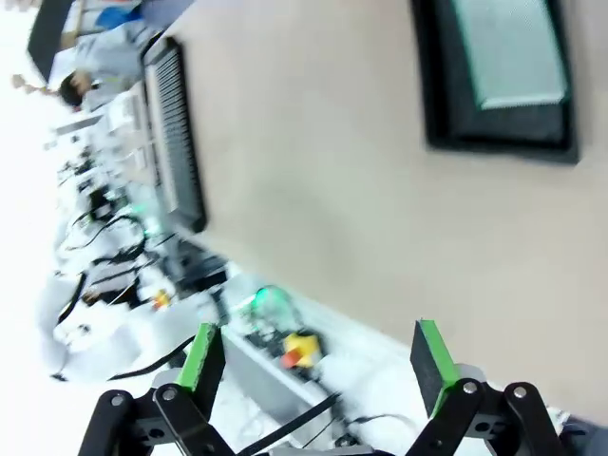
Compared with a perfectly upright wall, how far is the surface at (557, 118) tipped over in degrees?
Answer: 88 degrees.
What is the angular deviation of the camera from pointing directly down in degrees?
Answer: 54 degrees.
